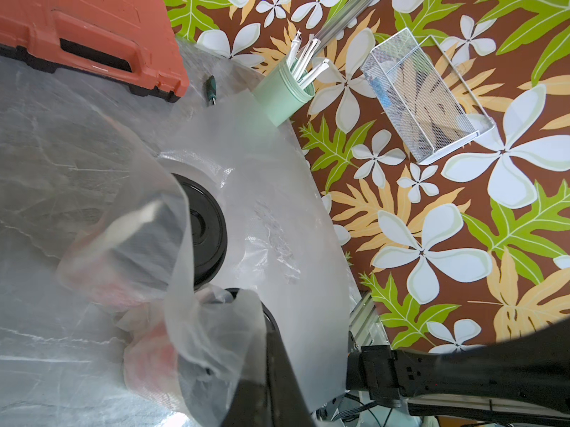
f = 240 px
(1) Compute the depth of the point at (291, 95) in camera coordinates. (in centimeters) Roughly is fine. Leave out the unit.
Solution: 53
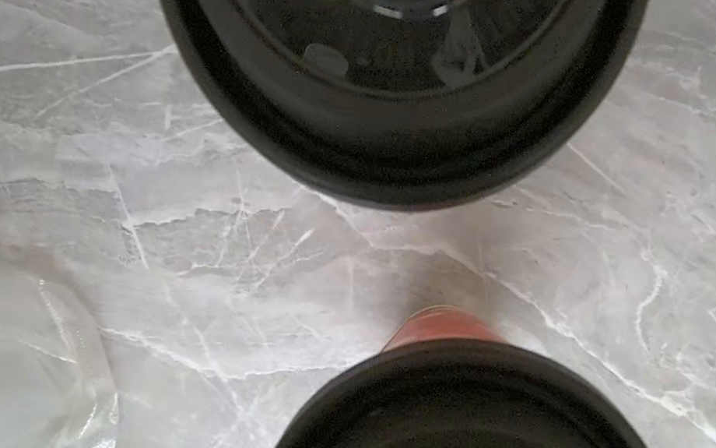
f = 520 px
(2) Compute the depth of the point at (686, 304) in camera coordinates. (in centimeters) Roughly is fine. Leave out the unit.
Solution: 25
